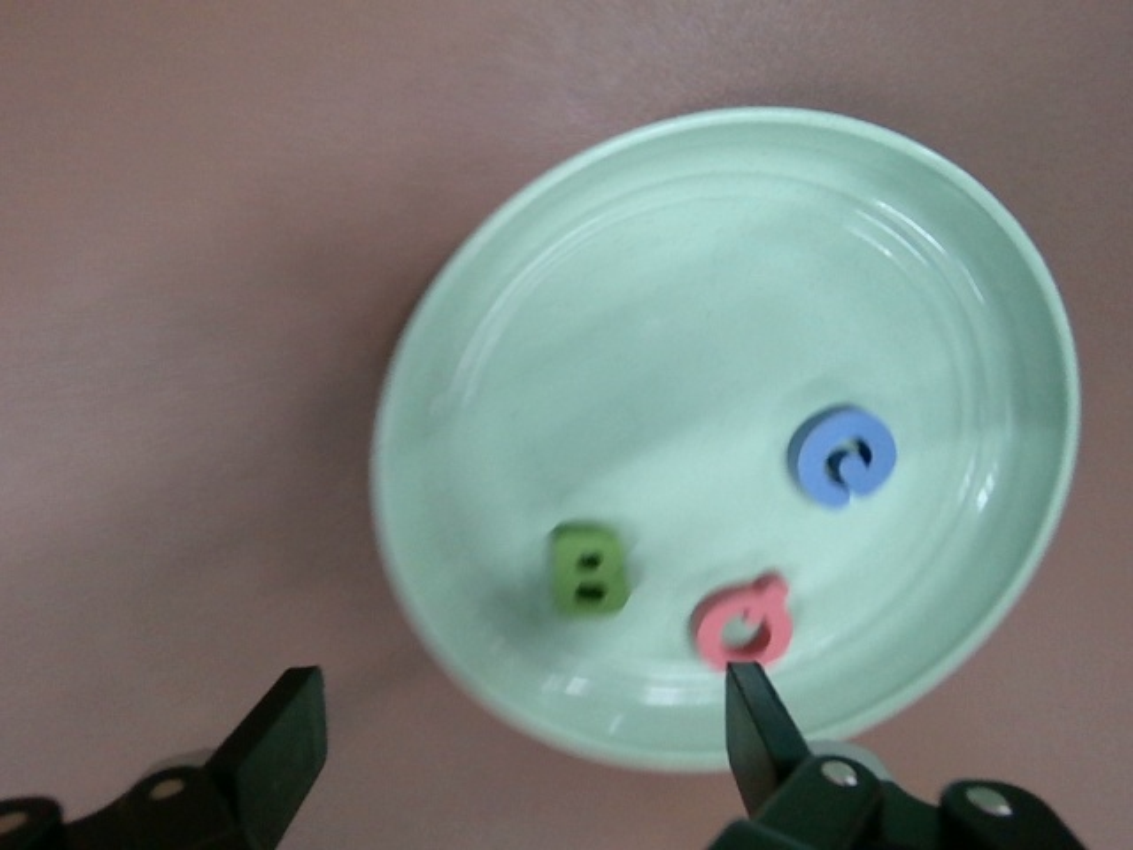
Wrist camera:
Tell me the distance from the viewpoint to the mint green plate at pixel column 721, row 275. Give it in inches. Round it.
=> I'd say 8 inches.
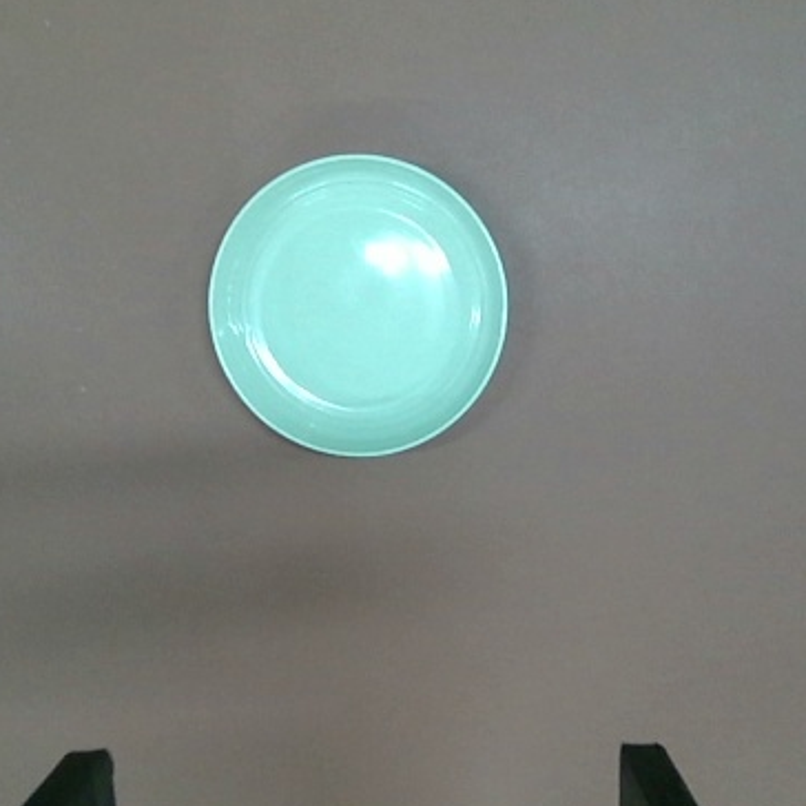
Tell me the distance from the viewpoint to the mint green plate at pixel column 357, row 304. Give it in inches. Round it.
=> I'd say 23 inches.
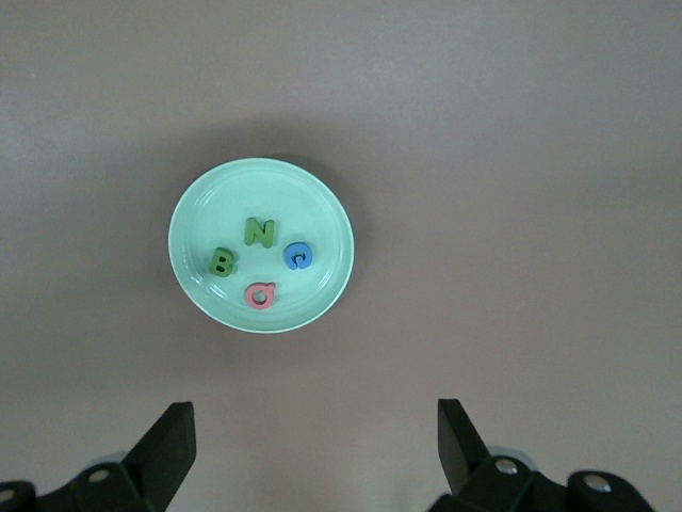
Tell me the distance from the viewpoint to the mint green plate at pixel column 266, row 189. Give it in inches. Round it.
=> I'd say 17 inches.
